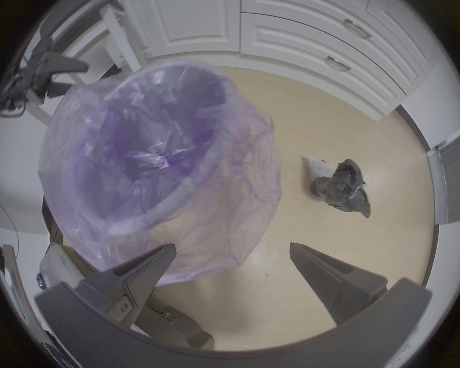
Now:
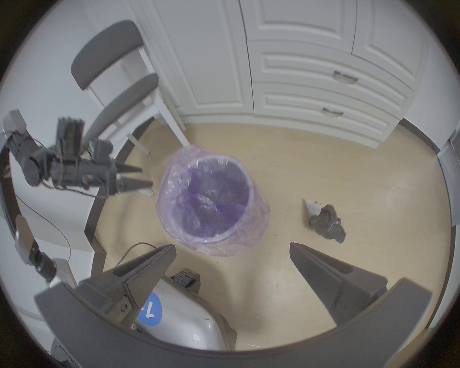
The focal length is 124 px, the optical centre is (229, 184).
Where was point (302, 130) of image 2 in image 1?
[299, 82]
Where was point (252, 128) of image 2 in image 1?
[236, 71]
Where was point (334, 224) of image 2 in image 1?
[360, 189]
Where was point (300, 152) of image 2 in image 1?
[297, 102]
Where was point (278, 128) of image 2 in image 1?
[269, 74]
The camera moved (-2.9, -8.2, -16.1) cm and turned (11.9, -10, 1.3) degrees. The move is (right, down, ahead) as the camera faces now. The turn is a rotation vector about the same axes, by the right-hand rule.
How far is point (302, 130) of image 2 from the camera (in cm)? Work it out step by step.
Same point in image 1: (299, 82)
Lens distortion: too large to triangulate
Depth by eye ≈ 61.6 cm
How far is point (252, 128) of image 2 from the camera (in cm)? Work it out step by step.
Same point in image 1: (236, 71)
Lens distortion: too large to triangulate
Depth by eye ≈ 69.4 cm
